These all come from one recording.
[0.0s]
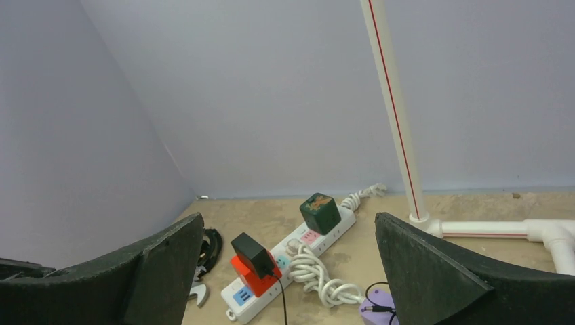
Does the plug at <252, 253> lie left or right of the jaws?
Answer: Pretty sure it's left.
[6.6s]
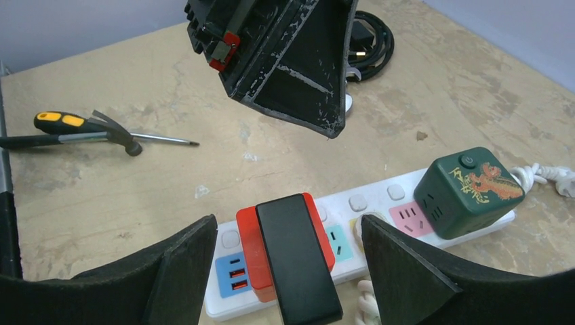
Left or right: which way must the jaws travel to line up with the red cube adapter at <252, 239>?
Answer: It's left for the red cube adapter at <252, 239>.
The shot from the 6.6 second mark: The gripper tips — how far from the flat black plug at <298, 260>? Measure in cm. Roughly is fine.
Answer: Something like 2 centimeters.
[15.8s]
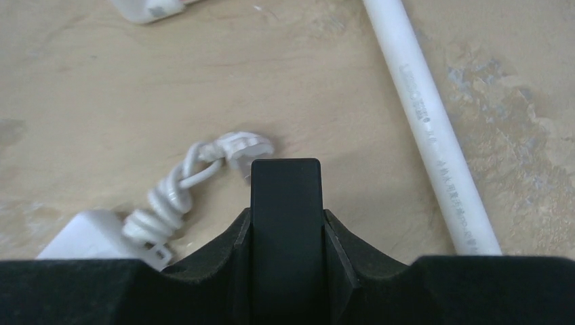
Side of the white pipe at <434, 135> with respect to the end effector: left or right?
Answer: Right for the white pipe at <434, 135>.
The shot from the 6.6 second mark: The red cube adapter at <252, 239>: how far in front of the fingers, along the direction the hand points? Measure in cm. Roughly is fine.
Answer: Around 2 centimeters forward.
